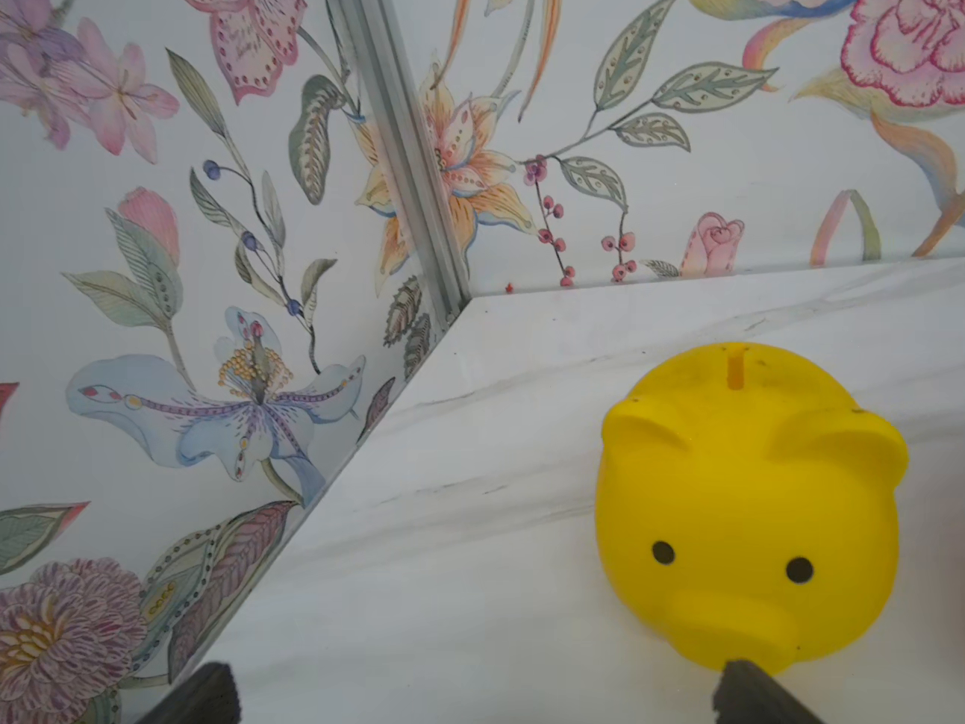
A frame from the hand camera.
Prompt: Distance, please: fingertips to the yellow piggy bank near (x=751, y=471).
Response: About 10.2cm.

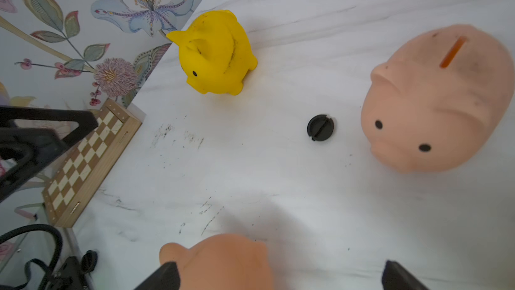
Prompt: Distance, please: fingertips to the piggy bank near (x=435, y=104).
Response: About 14.6cm.

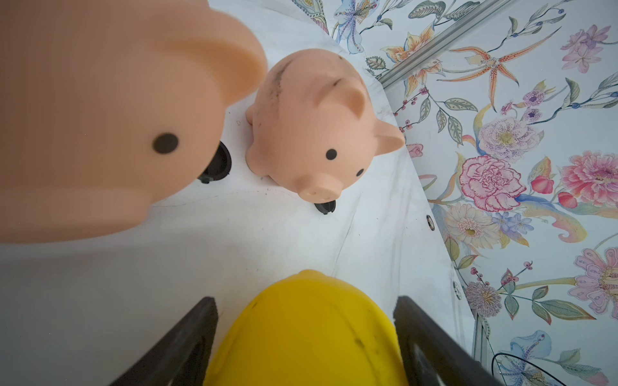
Prompt: Distance, please: fingertips to the pig near (x=123, y=77).
Response: About 9.8cm.

